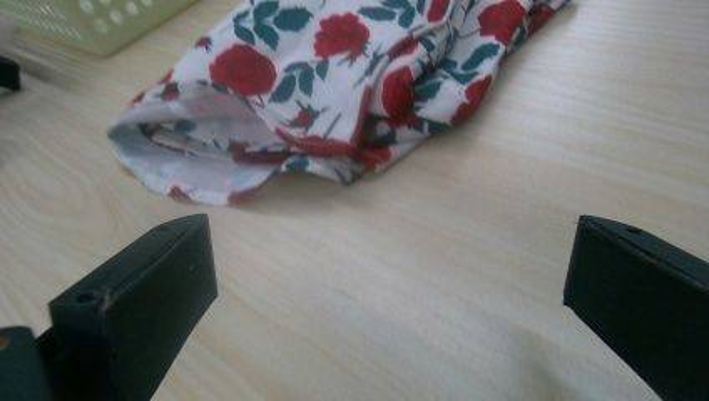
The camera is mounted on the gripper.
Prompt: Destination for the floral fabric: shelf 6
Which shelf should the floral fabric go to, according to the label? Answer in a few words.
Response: Shelf 6

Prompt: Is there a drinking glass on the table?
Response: No, there is no drinking glass in view.

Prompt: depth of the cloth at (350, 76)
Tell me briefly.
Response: Maybe 0.162 m.

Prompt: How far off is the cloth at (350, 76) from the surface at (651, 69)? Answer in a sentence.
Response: They're about 0.153 m apart.

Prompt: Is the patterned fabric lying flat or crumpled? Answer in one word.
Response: Crumpled

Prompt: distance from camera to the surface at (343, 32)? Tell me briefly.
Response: 0.201 m, roughly.

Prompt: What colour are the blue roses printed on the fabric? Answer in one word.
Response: Red

